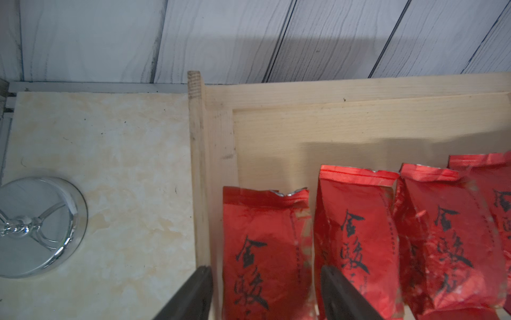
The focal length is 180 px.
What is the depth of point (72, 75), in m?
0.298
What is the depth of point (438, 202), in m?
0.115
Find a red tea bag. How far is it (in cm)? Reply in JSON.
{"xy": [453, 271], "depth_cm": 10.5}
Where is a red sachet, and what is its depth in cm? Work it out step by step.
Location: (267, 218)
Edges: (223, 253), (311, 253)
Size in the image = 311 - 223 = 88 px
Physical size ≈ 4.5 cm
Depth = focal length · physical size / size in the image = 180 · 4.5 / 88 = 9.2 cm
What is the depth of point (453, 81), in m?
0.158
